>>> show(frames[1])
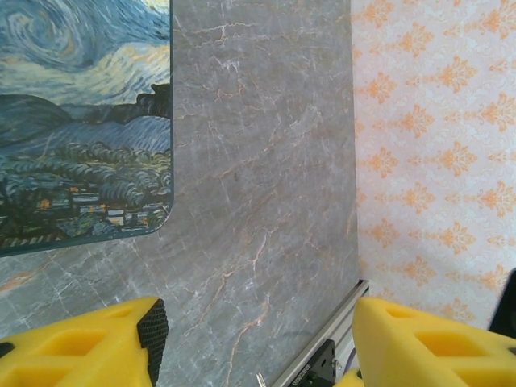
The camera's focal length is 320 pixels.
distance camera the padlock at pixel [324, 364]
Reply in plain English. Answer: About 0.440 m.
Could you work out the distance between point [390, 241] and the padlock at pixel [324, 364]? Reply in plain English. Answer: It comes to 0.286 m.
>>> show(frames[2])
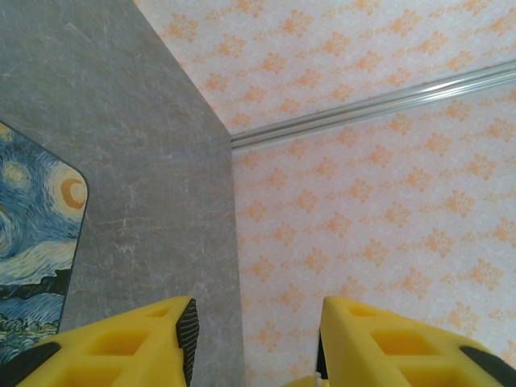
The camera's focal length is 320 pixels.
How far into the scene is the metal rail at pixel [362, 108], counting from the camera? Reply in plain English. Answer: 0.761 m, roughly.
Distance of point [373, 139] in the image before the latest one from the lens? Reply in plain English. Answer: That's 0.619 m.
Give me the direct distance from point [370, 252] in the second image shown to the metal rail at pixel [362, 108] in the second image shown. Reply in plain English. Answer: Best guess: 0.342 m.
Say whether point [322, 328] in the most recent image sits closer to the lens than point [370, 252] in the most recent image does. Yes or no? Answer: yes
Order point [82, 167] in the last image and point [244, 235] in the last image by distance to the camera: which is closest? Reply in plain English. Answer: I'd say point [82, 167] in the last image.
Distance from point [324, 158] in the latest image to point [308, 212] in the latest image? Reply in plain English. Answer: 0.141 m or so.
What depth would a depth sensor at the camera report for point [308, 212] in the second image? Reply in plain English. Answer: 0.739 m or so.
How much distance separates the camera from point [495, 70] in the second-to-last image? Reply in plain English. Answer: Approximately 0.506 m.
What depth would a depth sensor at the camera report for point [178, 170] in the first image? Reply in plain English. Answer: Estimated at 0.240 m.
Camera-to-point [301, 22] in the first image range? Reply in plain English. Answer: About 0.402 m.
